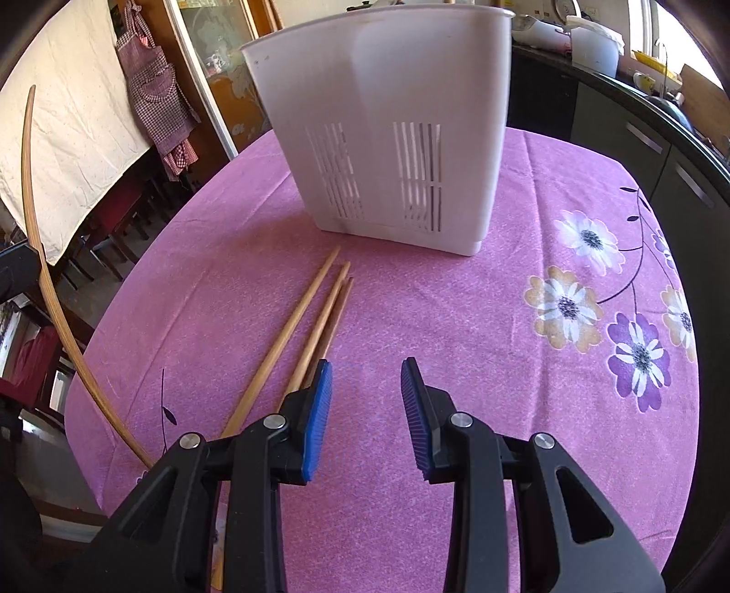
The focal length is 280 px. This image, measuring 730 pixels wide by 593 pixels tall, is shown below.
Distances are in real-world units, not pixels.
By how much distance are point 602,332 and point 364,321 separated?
0.159 m

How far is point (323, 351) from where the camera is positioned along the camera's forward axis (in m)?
0.160

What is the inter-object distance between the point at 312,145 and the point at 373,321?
113 mm

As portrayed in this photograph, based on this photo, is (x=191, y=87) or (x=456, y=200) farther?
(x=191, y=87)

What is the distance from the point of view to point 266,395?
0.503 feet

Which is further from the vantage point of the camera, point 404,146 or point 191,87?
point 191,87

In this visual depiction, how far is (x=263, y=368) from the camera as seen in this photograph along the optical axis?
158mm

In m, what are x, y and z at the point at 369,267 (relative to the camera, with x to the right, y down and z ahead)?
(0.005, -0.023, 0.193)

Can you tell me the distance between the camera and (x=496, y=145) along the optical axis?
0.358 ft

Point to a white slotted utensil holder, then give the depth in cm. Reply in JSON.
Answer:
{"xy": [388, 137], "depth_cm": 12.7}

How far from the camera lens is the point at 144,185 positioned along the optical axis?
132.3 centimetres

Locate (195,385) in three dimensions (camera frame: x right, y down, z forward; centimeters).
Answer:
(-11.6, 5.9, 16.4)

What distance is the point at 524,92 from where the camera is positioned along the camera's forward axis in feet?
2.582

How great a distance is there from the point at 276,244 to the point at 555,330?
0.711 feet

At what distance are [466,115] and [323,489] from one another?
0.192m

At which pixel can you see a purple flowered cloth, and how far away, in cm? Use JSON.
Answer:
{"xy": [570, 297], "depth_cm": 15.1}

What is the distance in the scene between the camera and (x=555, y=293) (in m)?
0.154

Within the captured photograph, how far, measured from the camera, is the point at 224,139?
964mm

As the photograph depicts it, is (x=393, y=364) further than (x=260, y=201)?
No
